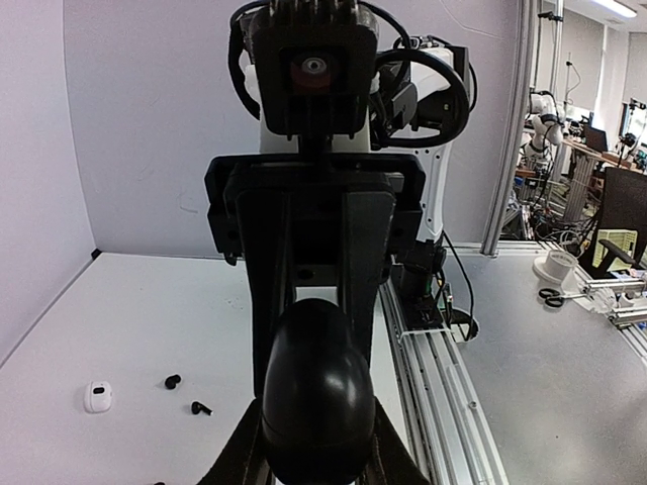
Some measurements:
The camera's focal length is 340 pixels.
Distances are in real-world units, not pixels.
The distance separating the spot at pixel <273, 433> and the spot at pixel <218, 419> is roughly 17 inches.
The distance from the spot at pixel <454, 358> to the black charging case located at <315, 388> is 21 inches.
The depth of the black charging case located at <315, 388> is 3 inches.
Straight-line distance, the spot at pixel <332, 392> to the spot at pixel <245, 405>: 17 inches.
The distance separating the spot at pixel <358, 288> and the spot at pixel <99, 181> is roughly 33 inches.
Of the two, the spot at pixel <358, 288> and the spot at pixel <332, 392>, the one nearest the camera is the spot at pixel <332, 392>.
The estimated depth of the spot at pixel <273, 433> from the camera is 3 inches.
From the camera's viewpoint, the closer of the spot at pixel <454, 358> and the spot at pixel <245, 405> is the spot at pixel <245, 405>.
